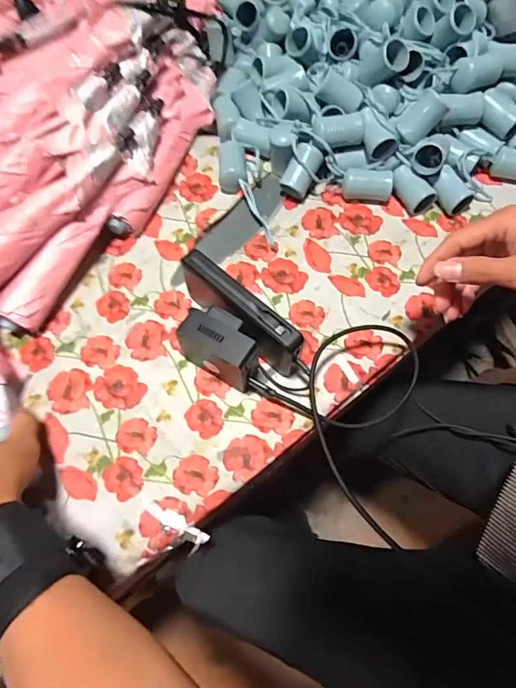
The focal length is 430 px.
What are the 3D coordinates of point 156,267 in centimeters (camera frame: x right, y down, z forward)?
(-12.3, -9.3, 51.9)

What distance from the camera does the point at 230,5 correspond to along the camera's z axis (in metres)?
0.653

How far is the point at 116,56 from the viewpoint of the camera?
53.3 cm

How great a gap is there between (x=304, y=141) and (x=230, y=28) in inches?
10.63

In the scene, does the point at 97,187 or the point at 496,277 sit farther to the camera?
the point at 97,187

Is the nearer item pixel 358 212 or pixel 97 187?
pixel 97 187

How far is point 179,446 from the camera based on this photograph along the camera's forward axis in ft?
1.418

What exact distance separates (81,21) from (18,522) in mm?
587

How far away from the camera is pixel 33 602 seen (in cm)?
25.5

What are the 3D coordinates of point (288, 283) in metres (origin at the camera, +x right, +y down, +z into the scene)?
(0.037, -0.073, 0.512)

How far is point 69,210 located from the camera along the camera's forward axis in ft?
1.522

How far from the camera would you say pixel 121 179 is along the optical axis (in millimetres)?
507

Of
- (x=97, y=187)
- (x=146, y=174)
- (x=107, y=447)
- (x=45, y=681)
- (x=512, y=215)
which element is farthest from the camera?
(x=146, y=174)

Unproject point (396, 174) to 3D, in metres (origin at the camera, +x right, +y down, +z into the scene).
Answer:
(0.175, -0.214, 0.543)

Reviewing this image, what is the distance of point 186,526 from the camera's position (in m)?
0.404

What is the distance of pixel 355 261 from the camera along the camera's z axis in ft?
1.725

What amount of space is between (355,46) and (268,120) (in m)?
0.148

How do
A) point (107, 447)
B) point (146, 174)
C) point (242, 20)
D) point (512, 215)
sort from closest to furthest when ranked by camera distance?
point (512, 215) → point (107, 447) → point (146, 174) → point (242, 20)

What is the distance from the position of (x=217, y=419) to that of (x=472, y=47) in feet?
1.859

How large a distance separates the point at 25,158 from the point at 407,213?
45.4cm

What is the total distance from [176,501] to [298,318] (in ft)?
0.768

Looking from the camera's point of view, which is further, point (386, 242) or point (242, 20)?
point (242, 20)

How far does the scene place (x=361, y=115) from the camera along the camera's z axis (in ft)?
1.741
